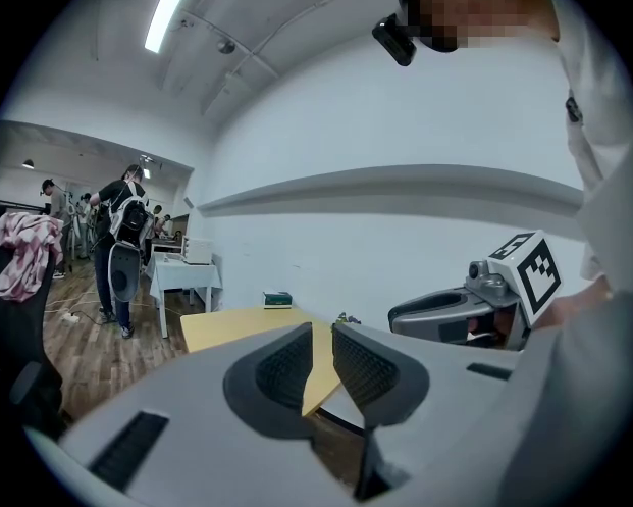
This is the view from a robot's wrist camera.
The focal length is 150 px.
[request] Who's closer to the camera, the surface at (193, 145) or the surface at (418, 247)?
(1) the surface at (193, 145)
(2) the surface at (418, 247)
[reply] (2) the surface at (418, 247)
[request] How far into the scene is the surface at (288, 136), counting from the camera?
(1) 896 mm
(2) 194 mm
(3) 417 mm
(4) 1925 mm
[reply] (1) 896 mm
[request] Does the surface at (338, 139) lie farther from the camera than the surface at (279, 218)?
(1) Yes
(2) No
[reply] (2) No
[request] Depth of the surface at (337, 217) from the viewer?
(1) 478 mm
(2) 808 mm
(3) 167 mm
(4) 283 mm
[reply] (2) 808 mm
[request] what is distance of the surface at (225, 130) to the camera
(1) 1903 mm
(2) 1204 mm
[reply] (1) 1903 mm
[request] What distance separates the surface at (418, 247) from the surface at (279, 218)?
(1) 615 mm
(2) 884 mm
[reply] (2) 884 mm
